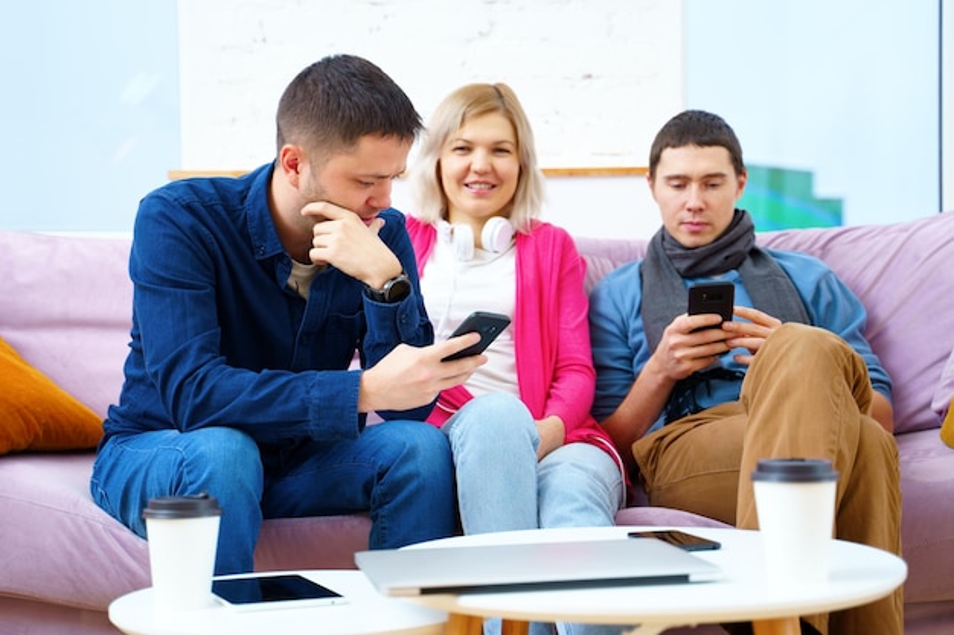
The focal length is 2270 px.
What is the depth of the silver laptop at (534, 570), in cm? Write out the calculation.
Edges: (363, 575), (701, 558)
True size across the view ≈ 33.9 cm
Size in the image = √((701 - 363)² + (575 - 558)²) = 338 px
Depth = focal length × true size / size in the image = 2270 × 33.9 / 338 = 227.7 cm
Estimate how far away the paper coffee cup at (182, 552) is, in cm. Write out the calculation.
Edges: (182, 496), (181, 610)
True size across the view ≈ 11.7 cm
Size in the image = √((182 - 181)² + (610 - 496)²) = 114 px
Depth = focal length × true size / size in the image = 2270 × 11.7 / 114 = 233.0 cm
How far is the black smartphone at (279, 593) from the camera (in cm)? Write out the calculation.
Edges: (215, 597), (338, 592)
True size across the view ≈ 13.2 cm
Size in the image = √((338 - 215)² + (597 - 592)²) = 123 px
Depth = focal length × true size / size in the image = 2270 × 13.2 / 123 = 243.6 cm
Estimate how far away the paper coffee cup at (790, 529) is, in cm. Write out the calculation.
Edges: (794, 458), (794, 583)
True size across the view ≈ 12.5 cm
Size in the image = 583 - 458 = 125 px
Depth = focal length × true size / size in the image = 2270 × 12.5 / 125 = 227.0 cm
